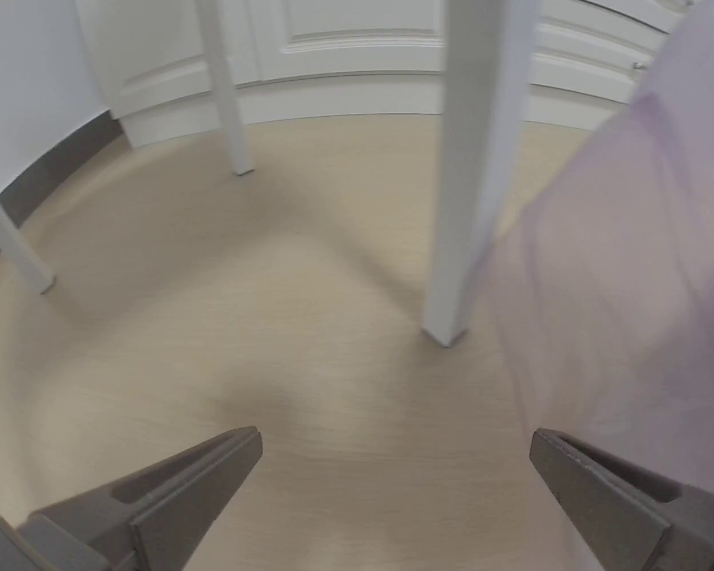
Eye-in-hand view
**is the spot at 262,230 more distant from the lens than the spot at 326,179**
no

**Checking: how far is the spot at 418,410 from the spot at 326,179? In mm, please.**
approx. 305 mm

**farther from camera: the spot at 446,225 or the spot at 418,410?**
the spot at 418,410

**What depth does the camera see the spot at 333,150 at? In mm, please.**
approx. 438 mm

